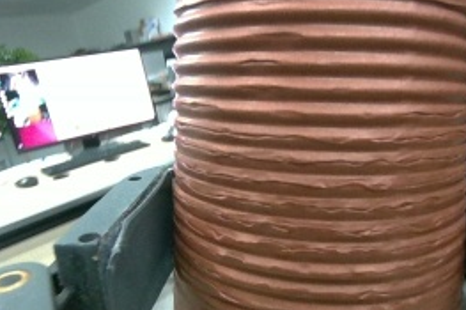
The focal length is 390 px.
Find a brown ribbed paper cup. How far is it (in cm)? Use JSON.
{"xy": [323, 64], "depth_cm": 6.0}
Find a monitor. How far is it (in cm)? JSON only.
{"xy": [77, 98], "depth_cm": 166.0}
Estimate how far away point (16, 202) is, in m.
1.170
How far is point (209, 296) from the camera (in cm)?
7.2
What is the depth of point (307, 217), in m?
0.064
